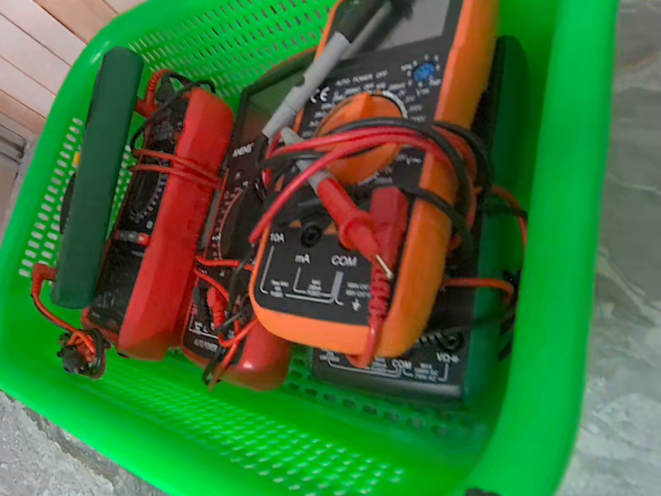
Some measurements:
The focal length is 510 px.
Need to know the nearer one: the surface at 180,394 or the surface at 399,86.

surface at 399,86

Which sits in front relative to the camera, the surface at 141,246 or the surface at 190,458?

surface at 190,458

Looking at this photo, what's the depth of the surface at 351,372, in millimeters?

236

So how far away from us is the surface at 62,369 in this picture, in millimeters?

299

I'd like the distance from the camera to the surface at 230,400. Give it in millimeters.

284

